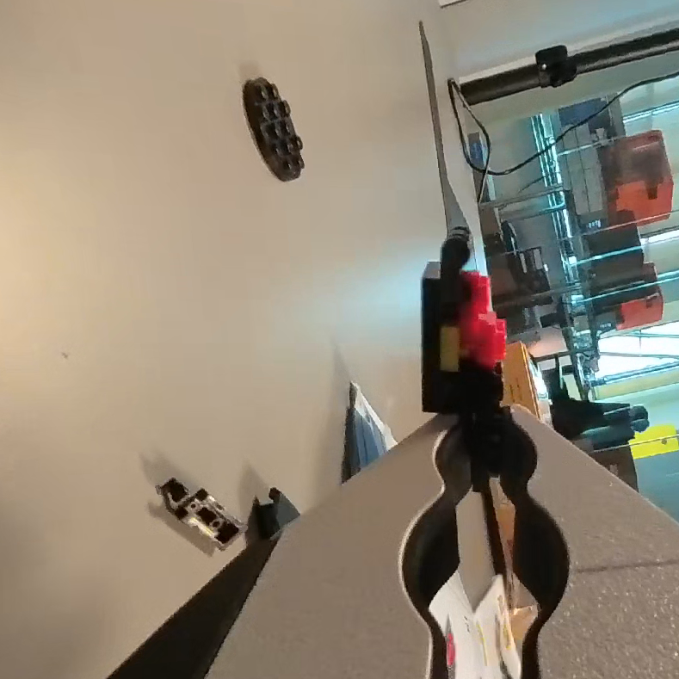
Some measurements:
Compare the surface at (466, 71) with the surface at (48, 122): which one is closer to the camera?
Options: the surface at (48, 122) | the surface at (466, 71)
the surface at (48, 122)
what depth is the surface at (558, 151) at
Options: 289.5 inches | 565.0 inches | 1102.8 inches | 148.3 inches
148.3 inches
Compare the surface at (231, 521) with the surface at (455, 268): which one is closer to the camera?
Options: the surface at (231, 521) | the surface at (455, 268)
the surface at (455, 268)
Find the distance between the surface at (466, 71) and the surface at (48, 122).
Options: 276.1 inches | 34.9 inches | 138.6 inches | 69.6 inches
138.6 inches
Depth estimate for the surface at (135, 408), please.
Options: 3.8 inches | 6.1 inches
6.1 inches
How far away does the surface at (150, 612) sit from the point where this was shot?
Options: 3.3 inches | 9.3 inches | 1.9 inches | 5.5 inches
5.5 inches
